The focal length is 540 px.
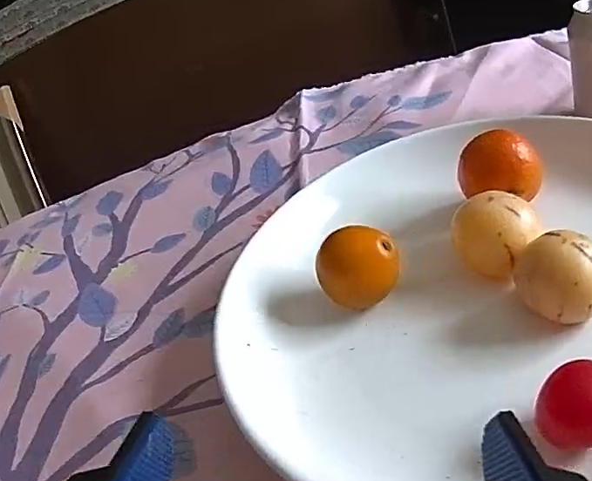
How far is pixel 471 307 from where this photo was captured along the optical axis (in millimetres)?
226

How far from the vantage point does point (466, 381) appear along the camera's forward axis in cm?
19.6

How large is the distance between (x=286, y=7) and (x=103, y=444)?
0.920m

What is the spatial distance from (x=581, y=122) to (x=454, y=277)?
5.11 inches

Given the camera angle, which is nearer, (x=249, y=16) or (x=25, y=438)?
(x=25, y=438)

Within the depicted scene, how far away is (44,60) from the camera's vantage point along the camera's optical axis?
95.8cm

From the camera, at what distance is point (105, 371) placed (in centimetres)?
27.2

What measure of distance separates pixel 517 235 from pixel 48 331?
0.284 m

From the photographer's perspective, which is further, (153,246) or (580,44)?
(153,246)

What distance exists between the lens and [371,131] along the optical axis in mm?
407

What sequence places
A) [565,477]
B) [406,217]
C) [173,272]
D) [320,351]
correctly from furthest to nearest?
[173,272] → [406,217] → [320,351] → [565,477]

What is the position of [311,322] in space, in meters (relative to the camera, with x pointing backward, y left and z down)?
(-0.244, -0.007, 0.038)

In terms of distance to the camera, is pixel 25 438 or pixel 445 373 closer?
pixel 445 373

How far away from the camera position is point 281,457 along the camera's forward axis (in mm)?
157

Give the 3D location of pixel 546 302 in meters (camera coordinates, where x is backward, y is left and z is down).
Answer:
(-0.193, -0.098, 0.023)

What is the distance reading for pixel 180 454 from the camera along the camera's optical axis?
0.211 m

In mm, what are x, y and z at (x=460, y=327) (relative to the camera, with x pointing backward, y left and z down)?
(-219, -70, 36)

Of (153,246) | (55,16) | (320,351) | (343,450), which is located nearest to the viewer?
(343,450)

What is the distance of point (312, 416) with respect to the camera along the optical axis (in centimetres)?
19.3

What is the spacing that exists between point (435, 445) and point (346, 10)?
3.138 feet

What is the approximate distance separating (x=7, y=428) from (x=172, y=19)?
2.887 ft

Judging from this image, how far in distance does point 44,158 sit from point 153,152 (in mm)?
235

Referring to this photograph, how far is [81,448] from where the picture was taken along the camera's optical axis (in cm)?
23.0
